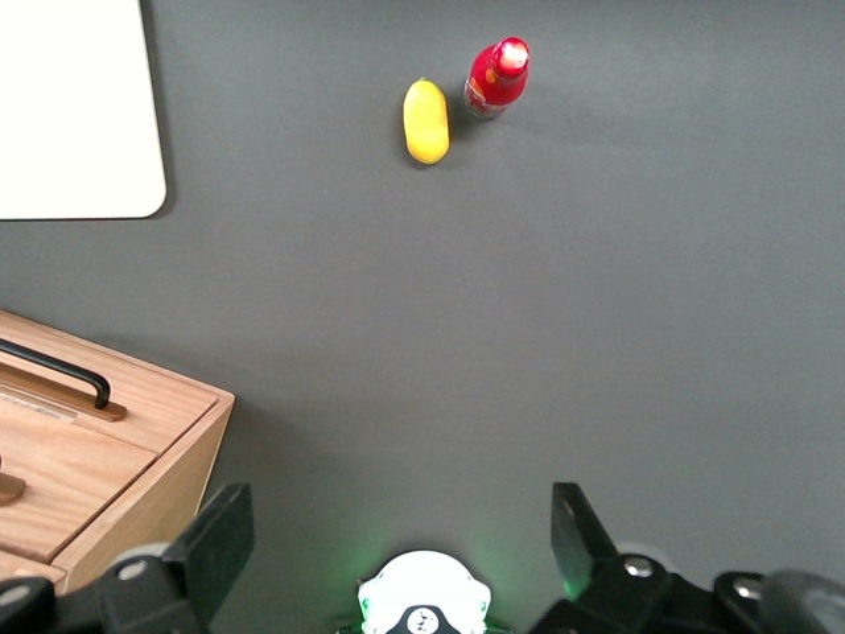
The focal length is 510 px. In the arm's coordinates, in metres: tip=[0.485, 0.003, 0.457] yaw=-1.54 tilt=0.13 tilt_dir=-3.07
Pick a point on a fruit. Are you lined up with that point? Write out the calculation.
Fruit: pixel (424, 120)
Spot straight below the gripper: (419, 264)
Error right in the picture: about 0.010 m
Error up in the picture: about 0.154 m
Picture right, in the arm's axes = (cos(yaw), sin(yaw)) = (cos(-1.54), sin(-1.54)) = (0.031, -1.000)
Picture up, in the arm's axes = (-sin(yaw), cos(yaw)) = (1.000, 0.031)
Move = error right * picture right + error up * picture up = 0.010 * (0.031, -1.000) + 0.154 * (1.000, 0.031) = (0.154, -0.005) m
Goal = tip + move = (0.485, 0.003) + (0.154, -0.005) = (0.639, -0.002) m
Distance to move = sqrt(0.154^2 + (-0.005)^2) = 0.154 m
Lined up (within 0.02 m)? 0.154 >= 0.02, so no
